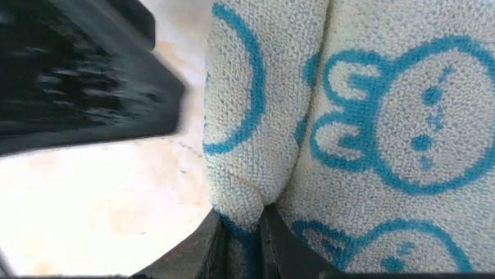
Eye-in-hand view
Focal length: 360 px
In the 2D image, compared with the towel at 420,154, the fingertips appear lower.
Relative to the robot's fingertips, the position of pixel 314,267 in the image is lower.
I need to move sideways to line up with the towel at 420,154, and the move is 5.9 cm right.
